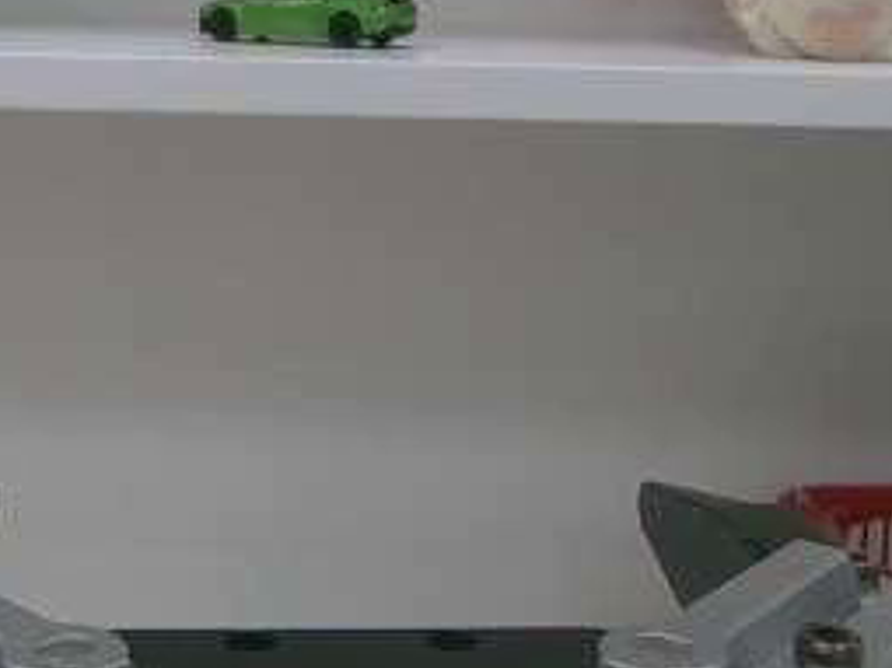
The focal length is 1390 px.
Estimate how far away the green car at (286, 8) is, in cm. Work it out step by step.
Real size ≈ 7.7 cm
Opposite edges: (208, 4), (414, 16)
Size in pixels = √((414 - 208)² + (16 - 4)²) = 206 px
Depth = focal length × real size / size in pixels = 1390 × 7.7 / 206 = 52.0 cm
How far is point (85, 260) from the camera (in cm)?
70.3
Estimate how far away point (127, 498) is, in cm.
72.5
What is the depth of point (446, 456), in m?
0.720
